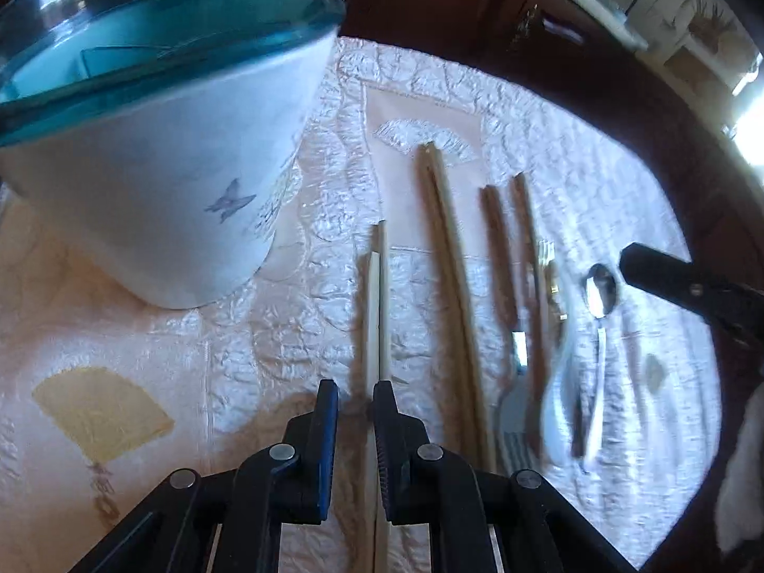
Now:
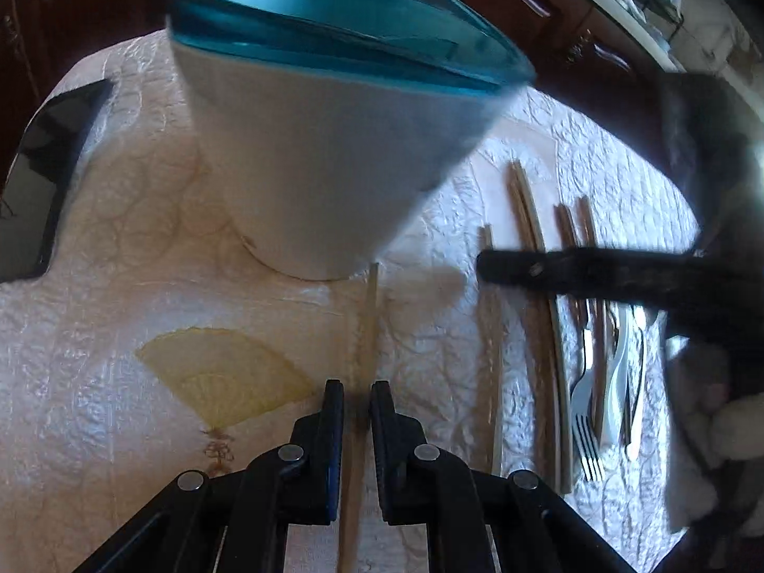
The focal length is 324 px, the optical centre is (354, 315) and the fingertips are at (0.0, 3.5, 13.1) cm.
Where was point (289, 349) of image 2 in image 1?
[153, 384]
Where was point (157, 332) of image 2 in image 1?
[47, 374]
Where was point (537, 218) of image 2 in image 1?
[452, 204]
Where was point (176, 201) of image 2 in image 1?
[63, 242]
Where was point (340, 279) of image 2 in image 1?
[202, 305]
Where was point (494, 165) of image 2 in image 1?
[400, 152]
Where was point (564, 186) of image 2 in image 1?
[493, 165]
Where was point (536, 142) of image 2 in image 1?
[457, 120]
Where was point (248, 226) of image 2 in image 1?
[108, 267]
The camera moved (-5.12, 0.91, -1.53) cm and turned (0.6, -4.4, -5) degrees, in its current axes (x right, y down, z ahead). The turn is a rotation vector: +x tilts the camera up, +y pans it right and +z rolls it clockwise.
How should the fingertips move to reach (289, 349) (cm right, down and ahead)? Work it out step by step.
Match in image 1: (153, 384)
Lens distortion: too large to triangulate
Estimated depth ~ 13.9 cm
Right of the camera = (x - centre x) * depth / focal length = (289 - 354) * 13.9 / 324 = -2.8 cm
Down from the camera = (y - centre y) * depth / focal length = (349 - 315) * 13.9 / 324 = 1.5 cm
Offset = (right, down, depth) - fingertips = (-2.8, 1.5, 13.9) - (0.0, 3.5, 13.1) = (-2.8, -2.0, 0.8) cm
Would the fingertips close on that exact spot? maybe
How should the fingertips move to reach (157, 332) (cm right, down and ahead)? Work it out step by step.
Match in image 1: (47, 374)
Lens distortion: too large to triangulate
Estimated depth ~ 12.7 cm
Right of the camera ~ -8.9 cm
Down from the camera ~ 0.8 cm
Offset = (right, down, depth) - fingertips = (-8.9, 0.8, 12.7) - (0.0, 3.5, 13.1) = (-8.9, -2.7, -0.4) cm
Would the fingertips close on that exact spot? no
